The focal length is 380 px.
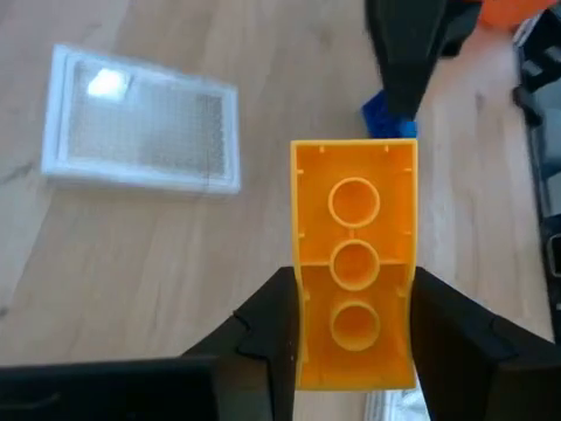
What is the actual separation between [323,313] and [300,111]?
20.7 cm

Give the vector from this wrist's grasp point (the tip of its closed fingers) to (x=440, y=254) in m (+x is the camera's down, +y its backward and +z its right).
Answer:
(0.015, -0.186, 0.108)

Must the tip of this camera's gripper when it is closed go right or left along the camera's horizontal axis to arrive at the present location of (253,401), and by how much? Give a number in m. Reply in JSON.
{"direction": "left", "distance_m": 0.024}

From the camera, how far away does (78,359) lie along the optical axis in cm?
16.8

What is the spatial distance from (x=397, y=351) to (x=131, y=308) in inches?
5.45

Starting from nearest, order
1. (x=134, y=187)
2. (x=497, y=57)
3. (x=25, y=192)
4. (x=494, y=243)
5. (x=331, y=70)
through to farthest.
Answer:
(x=25, y=192) → (x=134, y=187) → (x=331, y=70) → (x=494, y=243) → (x=497, y=57)

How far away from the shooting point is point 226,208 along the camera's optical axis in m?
0.221

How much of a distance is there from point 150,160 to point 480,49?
0.425 meters

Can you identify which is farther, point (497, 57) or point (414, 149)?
point (497, 57)

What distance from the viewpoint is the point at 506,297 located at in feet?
1.039

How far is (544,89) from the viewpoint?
0.693m

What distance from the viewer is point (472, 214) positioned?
0.331 meters

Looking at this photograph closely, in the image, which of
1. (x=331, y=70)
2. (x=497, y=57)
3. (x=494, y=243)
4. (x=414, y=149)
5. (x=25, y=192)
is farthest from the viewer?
(x=497, y=57)

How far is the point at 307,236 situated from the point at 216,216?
139 millimetres

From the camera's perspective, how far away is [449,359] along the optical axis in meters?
0.072

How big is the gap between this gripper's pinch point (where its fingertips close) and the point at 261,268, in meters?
0.117

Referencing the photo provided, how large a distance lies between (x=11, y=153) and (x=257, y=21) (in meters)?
0.180

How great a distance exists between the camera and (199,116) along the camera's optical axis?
0.692 ft

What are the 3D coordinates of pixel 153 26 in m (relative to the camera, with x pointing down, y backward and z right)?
(-0.111, -0.236, -0.076)

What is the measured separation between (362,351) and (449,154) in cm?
30.3

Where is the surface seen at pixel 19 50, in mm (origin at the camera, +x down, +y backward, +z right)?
(-78, -196, -126)

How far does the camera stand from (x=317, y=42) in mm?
299

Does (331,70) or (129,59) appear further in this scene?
(331,70)

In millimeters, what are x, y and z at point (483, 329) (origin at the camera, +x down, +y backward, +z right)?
(22, -65, 37)

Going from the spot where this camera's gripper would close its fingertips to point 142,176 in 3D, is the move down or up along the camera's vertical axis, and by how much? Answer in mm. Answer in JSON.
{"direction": "up", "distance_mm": 37}

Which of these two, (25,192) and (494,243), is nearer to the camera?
(25,192)

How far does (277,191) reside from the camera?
0.241 metres
